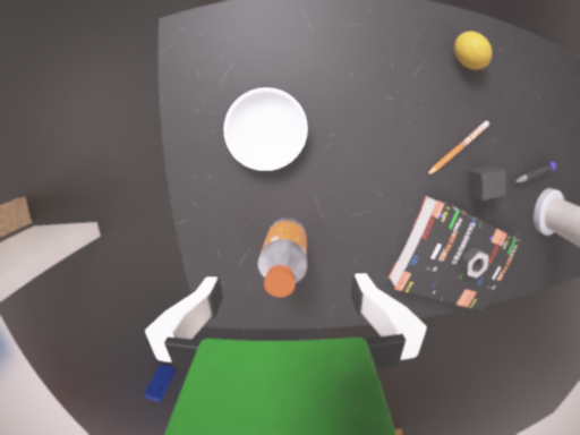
Q: How far is it from the ball seen at column 472, row 50 over to the nut seen at column 478, row 264?
A: Best guess: 31.3 centimeters.
Q: How far is the pencil seen at column 459, row 147 to the bottle seen at column 283, row 256?
A: Around 29.3 centimeters, point to point.
Q: Not the pixel distance, the real one: how far is the point at column 104, row 218 from the marker seen at column 536, row 172?
A: 179.5 centimeters or so.
